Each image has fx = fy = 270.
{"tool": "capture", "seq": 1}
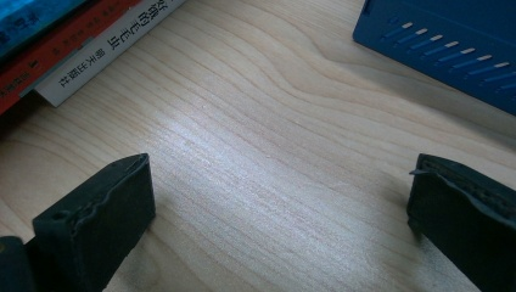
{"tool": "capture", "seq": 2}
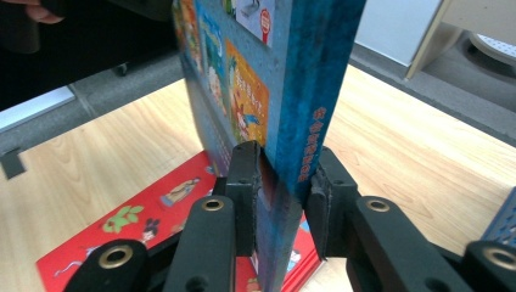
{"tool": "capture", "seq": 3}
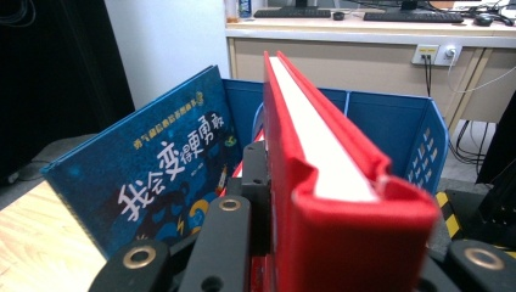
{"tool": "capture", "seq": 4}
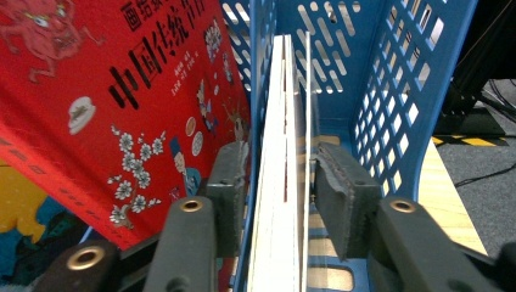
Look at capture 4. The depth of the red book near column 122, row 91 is 9.6 centimeters.
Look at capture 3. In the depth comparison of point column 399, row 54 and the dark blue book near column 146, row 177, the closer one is the dark blue book near column 146, row 177.
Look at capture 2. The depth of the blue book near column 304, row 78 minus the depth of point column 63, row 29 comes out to -103.0 centimeters.
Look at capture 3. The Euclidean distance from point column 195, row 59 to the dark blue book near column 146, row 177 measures 145.2 centimeters.
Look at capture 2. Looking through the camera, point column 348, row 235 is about 7.4 centimeters away.
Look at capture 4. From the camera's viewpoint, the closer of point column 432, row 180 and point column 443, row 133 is point column 432, row 180.
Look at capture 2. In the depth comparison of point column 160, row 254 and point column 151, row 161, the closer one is point column 160, row 254.
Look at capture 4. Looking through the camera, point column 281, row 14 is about 21.5 centimeters away.
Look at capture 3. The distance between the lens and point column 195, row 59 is 155.4 centimeters.
